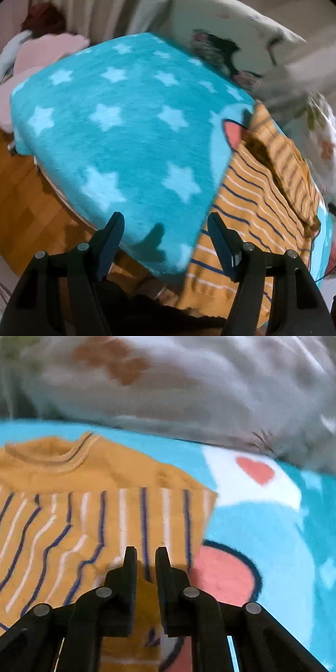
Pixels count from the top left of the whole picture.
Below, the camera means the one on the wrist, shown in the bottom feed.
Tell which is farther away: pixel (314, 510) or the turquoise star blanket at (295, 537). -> Pixel (314, 510)
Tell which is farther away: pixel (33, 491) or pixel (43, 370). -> Pixel (33, 491)
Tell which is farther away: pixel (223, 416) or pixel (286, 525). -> Pixel (286, 525)
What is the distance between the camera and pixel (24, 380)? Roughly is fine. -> 166 mm
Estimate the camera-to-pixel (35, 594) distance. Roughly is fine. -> 163 mm
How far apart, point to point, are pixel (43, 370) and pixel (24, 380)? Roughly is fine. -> 38 mm
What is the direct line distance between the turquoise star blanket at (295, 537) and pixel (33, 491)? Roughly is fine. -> 345 mm
